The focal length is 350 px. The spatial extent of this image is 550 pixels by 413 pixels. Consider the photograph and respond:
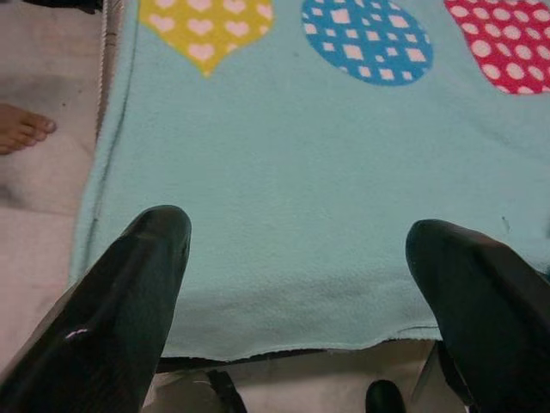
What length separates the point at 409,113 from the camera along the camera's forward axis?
29.4cm

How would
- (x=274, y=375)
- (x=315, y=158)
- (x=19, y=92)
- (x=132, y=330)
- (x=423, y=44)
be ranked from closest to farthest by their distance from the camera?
1. (x=132, y=330)
2. (x=315, y=158)
3. (x=423, y=44)
4. (x=274, y=375)
5. (x=19, y=92)

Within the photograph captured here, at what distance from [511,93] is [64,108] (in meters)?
0.789

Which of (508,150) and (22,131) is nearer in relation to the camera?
(508,150)

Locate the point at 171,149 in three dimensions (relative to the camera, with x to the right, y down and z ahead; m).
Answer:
(-0.072, -0.037, 0.232)

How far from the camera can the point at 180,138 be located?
0.237 metres

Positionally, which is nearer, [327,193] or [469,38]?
[327,193]

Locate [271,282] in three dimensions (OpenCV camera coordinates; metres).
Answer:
(-0.005, 0.046, 0.210)

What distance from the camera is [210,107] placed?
0.833 feet

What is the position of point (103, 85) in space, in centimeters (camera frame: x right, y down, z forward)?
(-14.2, -9.7, 28.1)

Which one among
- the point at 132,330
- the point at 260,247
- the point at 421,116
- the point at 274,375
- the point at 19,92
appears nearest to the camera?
the point at 132,330

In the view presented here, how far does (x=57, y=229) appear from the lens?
0.613 metres

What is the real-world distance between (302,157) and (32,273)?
1.822 feet

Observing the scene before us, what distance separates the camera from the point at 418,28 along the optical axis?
352 millimetres

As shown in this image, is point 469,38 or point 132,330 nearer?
point 132,330

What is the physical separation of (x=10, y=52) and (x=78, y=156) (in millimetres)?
315

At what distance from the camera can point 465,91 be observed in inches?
12.64

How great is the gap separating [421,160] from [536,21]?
0.932 ft

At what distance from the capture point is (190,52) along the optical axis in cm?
27.4

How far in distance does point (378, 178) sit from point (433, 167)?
50 mm

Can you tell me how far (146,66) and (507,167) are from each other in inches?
11.65

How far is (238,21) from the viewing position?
0.990 feet

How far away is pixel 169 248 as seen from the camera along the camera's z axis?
8.3cm
